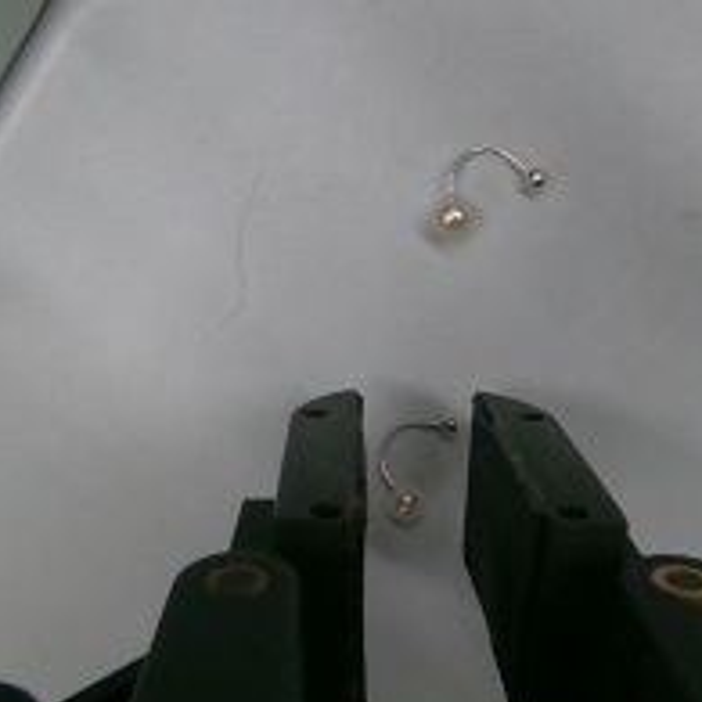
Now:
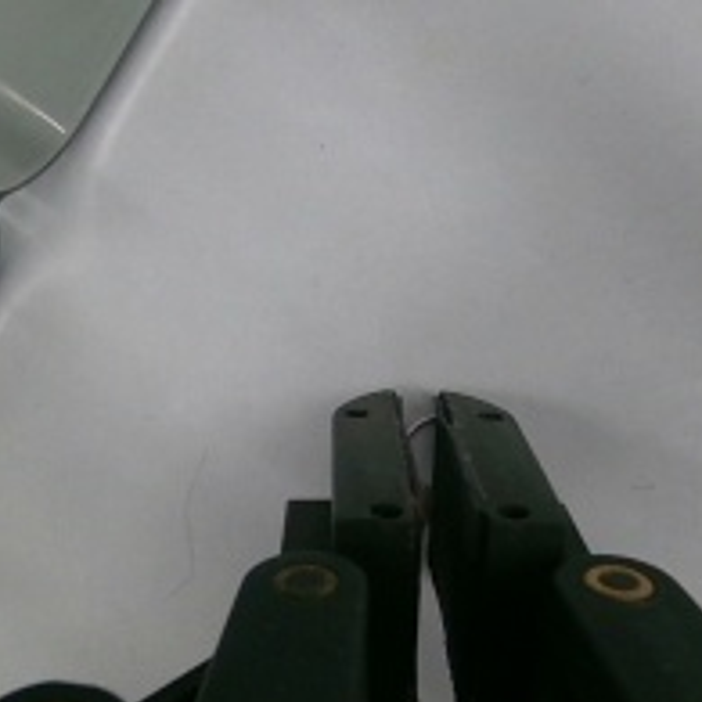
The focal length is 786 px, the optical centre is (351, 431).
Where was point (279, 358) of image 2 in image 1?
[334, 79]
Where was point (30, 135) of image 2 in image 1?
out of view
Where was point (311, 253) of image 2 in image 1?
out of view
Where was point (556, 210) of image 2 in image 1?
out of view
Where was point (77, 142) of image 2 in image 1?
out of view
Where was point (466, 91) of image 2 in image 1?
out of view
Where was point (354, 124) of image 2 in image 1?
out of view
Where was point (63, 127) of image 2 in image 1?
out of view
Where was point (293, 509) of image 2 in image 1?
on the gripper
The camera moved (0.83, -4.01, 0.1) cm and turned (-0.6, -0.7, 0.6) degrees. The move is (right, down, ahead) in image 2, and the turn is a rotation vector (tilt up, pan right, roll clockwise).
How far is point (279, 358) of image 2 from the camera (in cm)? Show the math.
Same point in image 1: (334, 79)
Lens distortion: small
Without the rotation = (334, 79) rotated by (0.6, 0.7, -0.6) degrees = (340, 69)
Disparity in y = 69 - 358 = -289 px
Pixels from centre = 69 - 431 = -362 px
Depth = (focal length × move down - pixels from centre × move ahead) / disparity = (786 × (-4.01) - (-362) × 0.1) / (-289) = (-3151.86 - (-36.2)) / (-289) = -3115.66 / (-289) = 10.8 cm
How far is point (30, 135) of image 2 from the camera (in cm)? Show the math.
Same point in image 1: out of view, so can't triangulate
Depth by eye ≈ 10.2 cm
